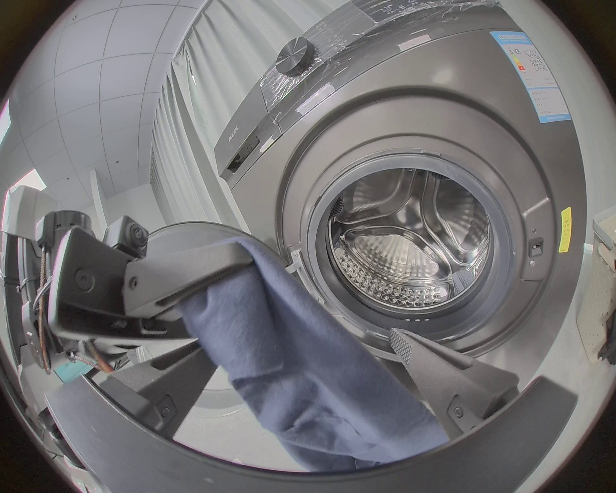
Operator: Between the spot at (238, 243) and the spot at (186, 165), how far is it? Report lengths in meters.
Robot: 1.758 m.
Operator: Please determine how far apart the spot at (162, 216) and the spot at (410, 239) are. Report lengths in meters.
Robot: 4.298 m.
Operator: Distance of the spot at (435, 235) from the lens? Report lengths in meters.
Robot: 0.403 m.
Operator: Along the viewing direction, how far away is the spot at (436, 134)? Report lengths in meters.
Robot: 0.130 m.
